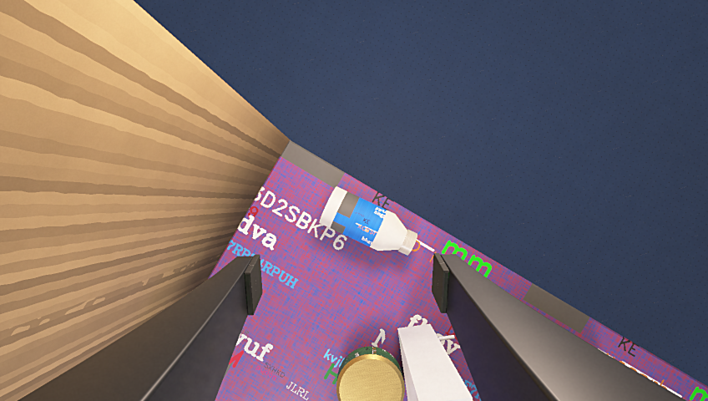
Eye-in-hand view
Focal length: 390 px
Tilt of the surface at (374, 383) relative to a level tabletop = 0 deg
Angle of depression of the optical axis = 89 deg
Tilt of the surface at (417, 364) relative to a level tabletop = 90 deg
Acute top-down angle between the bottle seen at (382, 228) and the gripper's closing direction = 26 deg
